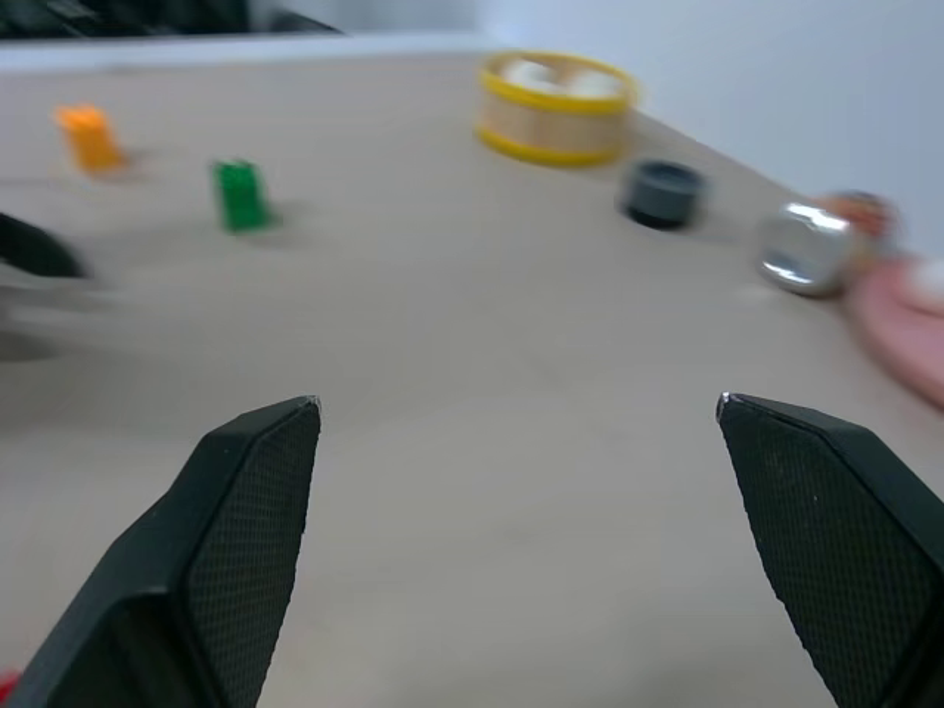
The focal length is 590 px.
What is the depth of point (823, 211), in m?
0.42
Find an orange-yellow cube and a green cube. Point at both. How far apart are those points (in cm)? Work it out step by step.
Orange-yellow cube: pixel (92, 136), depth ≈ 45.0 cm
Green cube: pixel (236, 195), depth ≈ 40.3 cm
Difference across the image ≈ 14.5 cm
Depth difference = 45.0 − 40.3 = 4.7 cm
Total distance = √(difference across the image² + depth difference²) = √(14.5² + 4.7²) = 15.2 cm
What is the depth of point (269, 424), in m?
0.08
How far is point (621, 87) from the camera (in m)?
0.60
